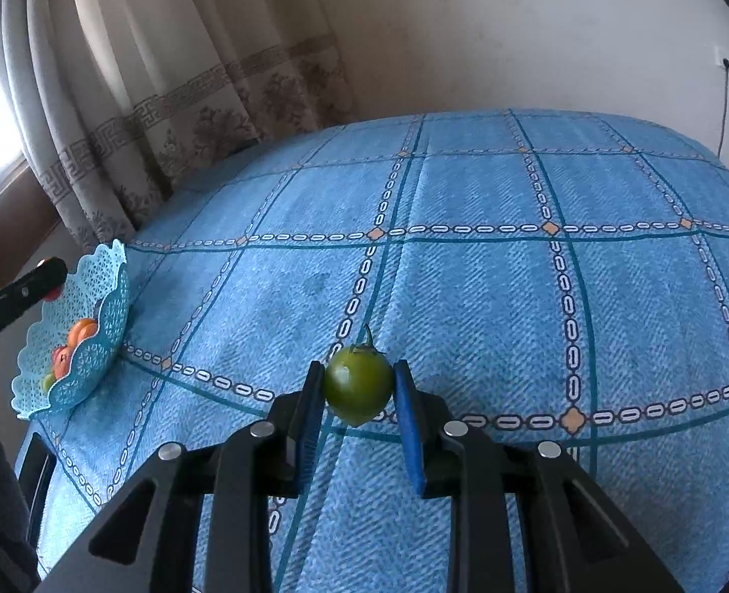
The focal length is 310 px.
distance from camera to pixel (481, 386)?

That's 5.3 in.

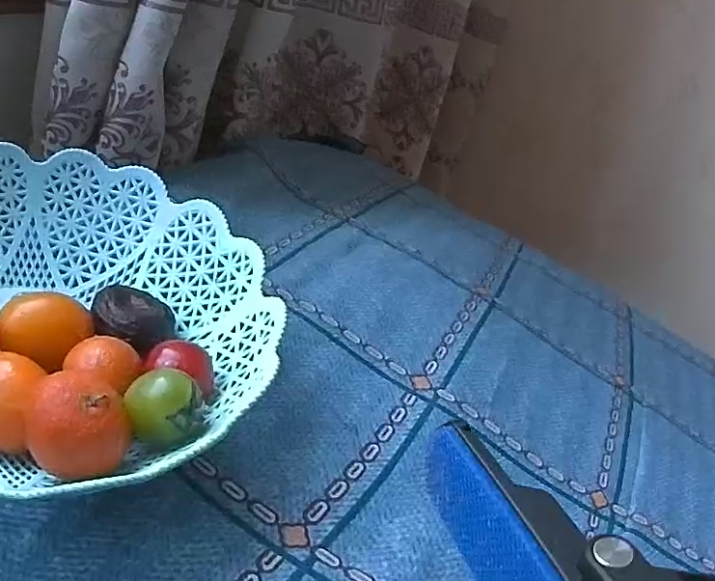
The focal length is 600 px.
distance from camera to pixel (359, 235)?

That's 17.2 in.

